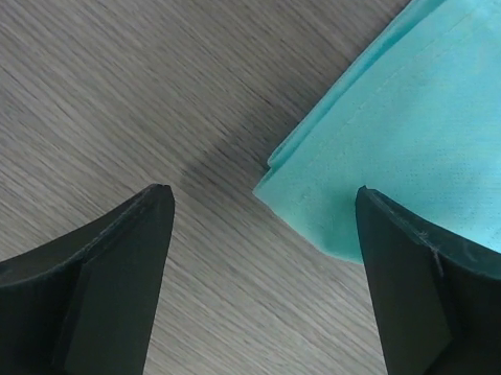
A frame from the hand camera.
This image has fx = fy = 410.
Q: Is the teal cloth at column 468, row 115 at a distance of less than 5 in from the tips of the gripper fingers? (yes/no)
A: yes
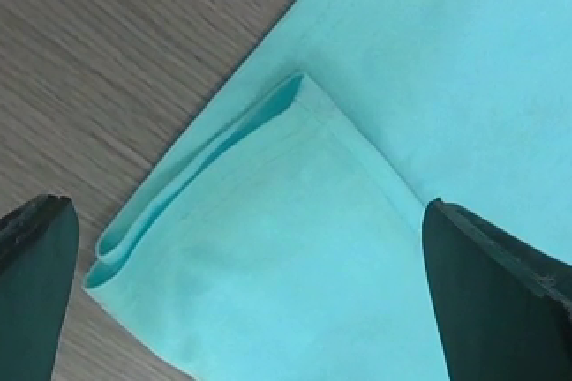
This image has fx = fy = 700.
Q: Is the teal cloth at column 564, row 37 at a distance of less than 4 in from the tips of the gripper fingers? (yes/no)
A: no
